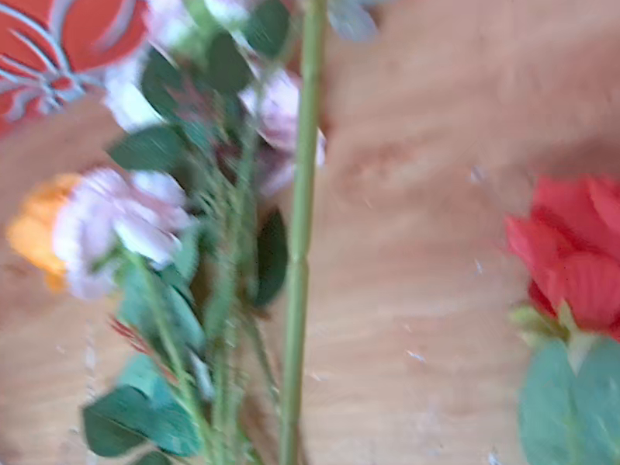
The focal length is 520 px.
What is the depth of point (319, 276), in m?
0.28
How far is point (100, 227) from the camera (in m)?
0.27
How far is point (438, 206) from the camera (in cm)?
25.5
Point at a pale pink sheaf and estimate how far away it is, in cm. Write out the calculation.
Position in the image: (119, 209)
Edge pixels: (53, 253), (183, 191)
Apparent size = √((183 − 53)² + (253 − 191)²) = 144 px
Physical size ≈ 7.5 cm
Distance = focal length × physical size / apparent size = 520 × 7.5 / 144 = 27.1 cm
